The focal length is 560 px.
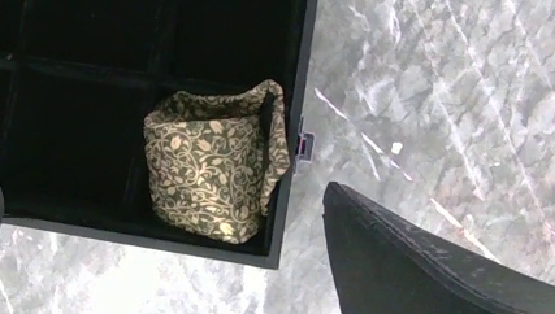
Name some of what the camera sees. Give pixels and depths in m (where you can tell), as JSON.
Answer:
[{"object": "black divided box", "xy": [309, 8], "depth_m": 0.287}, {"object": "tan tie", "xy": [212, 161]}]

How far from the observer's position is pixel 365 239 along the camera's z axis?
0.12m

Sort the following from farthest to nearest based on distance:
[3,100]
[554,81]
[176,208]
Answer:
[554,81], [3,100], [176,208]

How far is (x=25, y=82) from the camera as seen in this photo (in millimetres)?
302

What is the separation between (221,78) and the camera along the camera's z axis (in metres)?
0.35

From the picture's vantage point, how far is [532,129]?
0.37m

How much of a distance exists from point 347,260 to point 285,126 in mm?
161

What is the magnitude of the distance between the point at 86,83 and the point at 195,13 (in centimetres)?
8.3

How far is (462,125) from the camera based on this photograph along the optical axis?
37.0cm

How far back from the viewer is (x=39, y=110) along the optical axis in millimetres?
323

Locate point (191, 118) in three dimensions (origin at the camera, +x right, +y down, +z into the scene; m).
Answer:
(-0.050, -0.022, 0.318)

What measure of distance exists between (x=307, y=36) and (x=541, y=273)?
213 millimetres

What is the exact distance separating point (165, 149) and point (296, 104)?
0.07 m

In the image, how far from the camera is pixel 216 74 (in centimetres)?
35.5

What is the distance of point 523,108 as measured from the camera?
0.37 metres

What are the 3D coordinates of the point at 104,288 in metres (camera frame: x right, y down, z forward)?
(-0.114, 0.087, 0.360)

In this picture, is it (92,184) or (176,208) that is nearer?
(176,208)

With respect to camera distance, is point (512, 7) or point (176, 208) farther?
point (512, 7)
